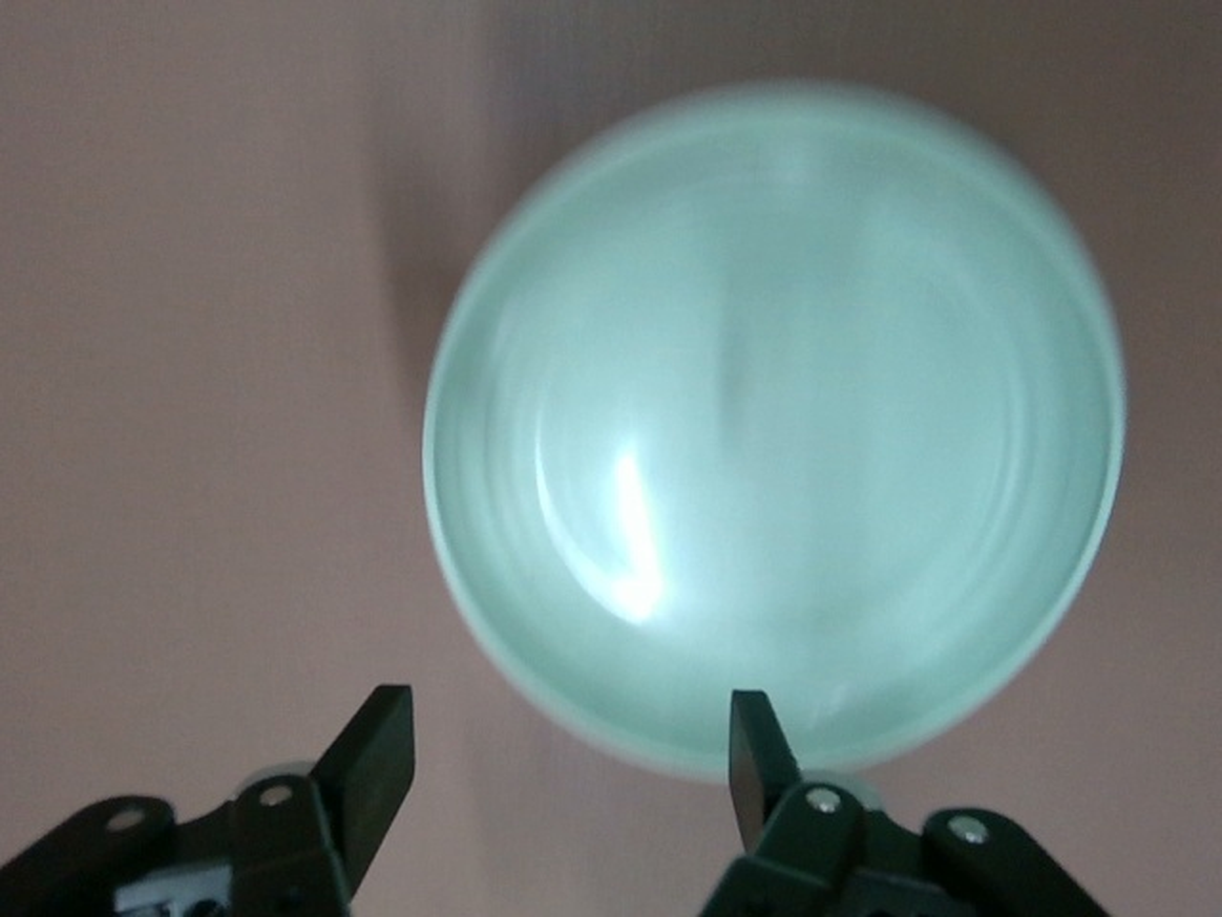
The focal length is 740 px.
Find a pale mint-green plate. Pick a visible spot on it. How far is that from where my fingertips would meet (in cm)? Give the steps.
Where the fingertips would meet: at (570, 746), depth ~ 16.4 cm
Pale mint-green plate: at (774, 430), depth ~ 23.4 cm
Forward = object depth - fingertip depth = 23.4 - 16.4 = 7.0 cm
Right of the fingertips ~ 6.0 cm
Down from the fingertips ~ -7.4 cm
Distance = sqrt(forward**2 + right**2 + down**2) = sqrt(7.0**2 + 6.0**2 + (-7.4)**2) = 11.8 cm
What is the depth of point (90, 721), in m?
0.271
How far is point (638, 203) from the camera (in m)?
0.205
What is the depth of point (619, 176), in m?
0.197
